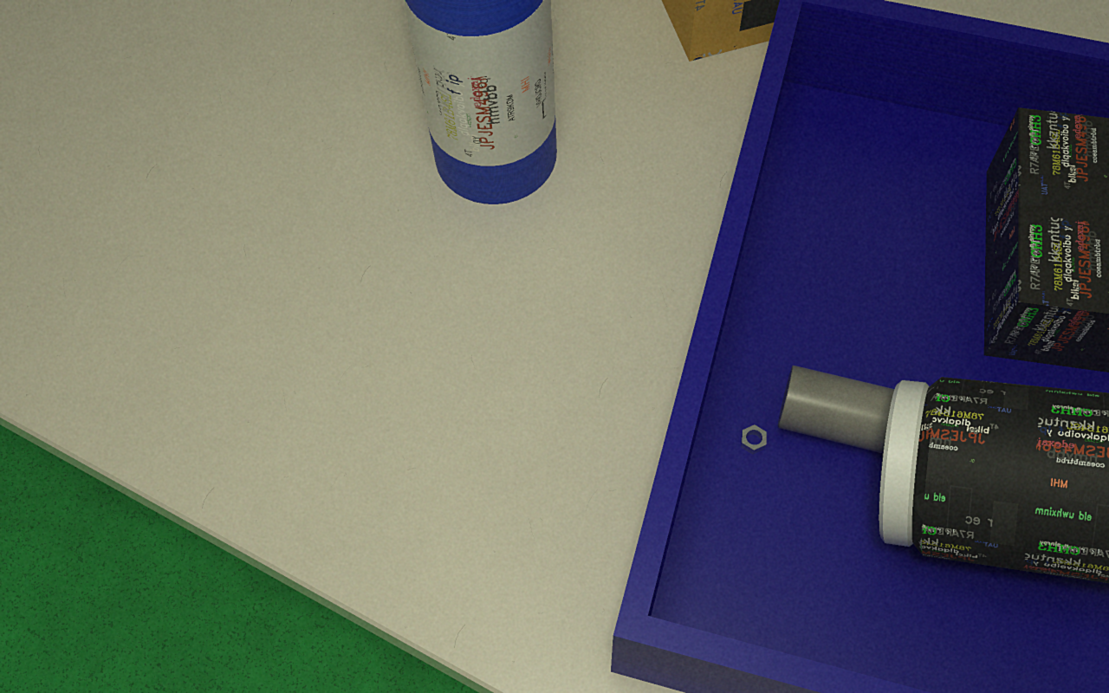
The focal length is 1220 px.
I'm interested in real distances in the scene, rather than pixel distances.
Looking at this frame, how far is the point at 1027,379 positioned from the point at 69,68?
2.050 ft

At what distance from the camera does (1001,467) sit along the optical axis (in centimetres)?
53.8

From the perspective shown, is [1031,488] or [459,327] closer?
[1031,488]

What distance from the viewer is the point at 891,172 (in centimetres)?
74.1

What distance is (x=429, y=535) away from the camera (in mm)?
648

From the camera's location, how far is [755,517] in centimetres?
64.4

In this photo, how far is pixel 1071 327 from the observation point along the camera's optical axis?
64.2 centimetres

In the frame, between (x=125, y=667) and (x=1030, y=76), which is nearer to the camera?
(x=1030, y=76)

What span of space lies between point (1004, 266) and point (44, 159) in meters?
0.58

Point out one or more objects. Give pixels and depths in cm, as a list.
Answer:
- jar (999,476): 53.8 cm

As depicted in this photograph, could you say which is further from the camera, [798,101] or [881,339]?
[798,101]

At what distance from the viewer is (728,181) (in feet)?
2.44

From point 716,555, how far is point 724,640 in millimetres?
95

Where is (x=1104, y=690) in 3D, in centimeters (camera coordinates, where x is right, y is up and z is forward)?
(27.0, -16.9, 59.9)

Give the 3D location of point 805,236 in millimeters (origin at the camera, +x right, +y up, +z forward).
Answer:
(148, 65, 722)

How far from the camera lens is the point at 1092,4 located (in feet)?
2.63

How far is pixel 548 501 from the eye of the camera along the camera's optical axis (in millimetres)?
655

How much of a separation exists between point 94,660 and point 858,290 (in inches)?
40.88
